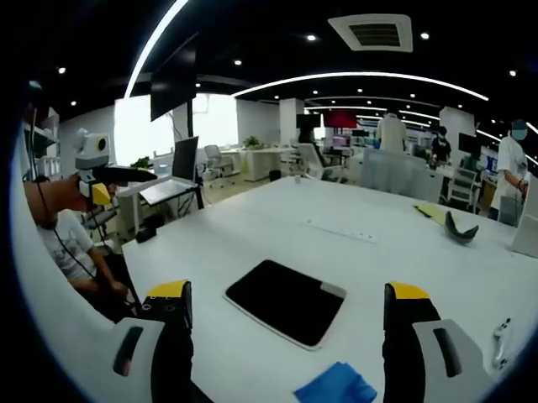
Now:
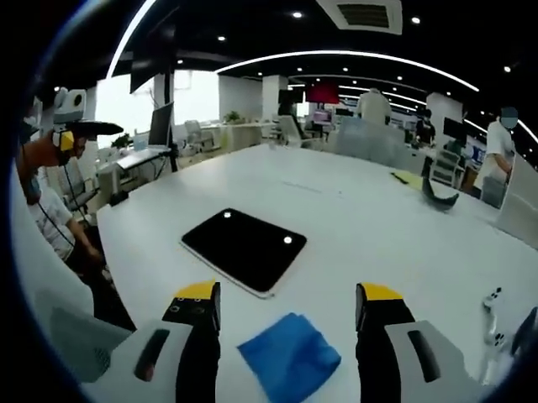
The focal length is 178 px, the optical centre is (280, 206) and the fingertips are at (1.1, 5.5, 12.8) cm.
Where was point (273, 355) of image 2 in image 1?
[323, 398]
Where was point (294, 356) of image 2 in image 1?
[340, 397]
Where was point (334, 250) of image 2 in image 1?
[370, 301]
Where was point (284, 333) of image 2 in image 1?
[333, 380]
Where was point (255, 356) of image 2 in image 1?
[308, 399]
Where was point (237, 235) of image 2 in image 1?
[279, 289]
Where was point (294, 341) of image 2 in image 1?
[341, 386]
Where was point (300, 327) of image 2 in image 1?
[345, 374]
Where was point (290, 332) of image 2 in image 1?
[337, 378]
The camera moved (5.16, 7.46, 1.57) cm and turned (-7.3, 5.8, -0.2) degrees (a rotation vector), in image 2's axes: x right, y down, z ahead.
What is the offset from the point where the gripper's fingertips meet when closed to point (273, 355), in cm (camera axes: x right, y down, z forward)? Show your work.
Same point in image 1: (323, 398)
Lens distortion: too large to triangulate
Depth by eye ~ 14.7 cm
Right of the camera ~ -0.8 cm
Down from the camera ~ 16.9 cm
From the fingertips = (right, down, depth) - fingertips = (-0.8, 16.9, 14.7) - (1.1, 5.5, 12.8) = (-1.9, 11.4, 1.9) cm
If I closed now, would that point be between the fingertips? no
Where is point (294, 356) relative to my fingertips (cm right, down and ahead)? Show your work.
Same point in image 1: (340, 397)
Lens distortion: too large to triangulate
Depth by eye ~ 14.4 cm
Right of the camera ~ 1.6 cm
Down from the camera ~ 16.7 cm
From the fingertips = (right, down, depth) - fingertips = (1.6, 16.7, 14.4) - (1.1, 5.5, 12.8) = (0.5, 11.2, 1.6) cm
If I closed now, would that point be between the fingertips? no
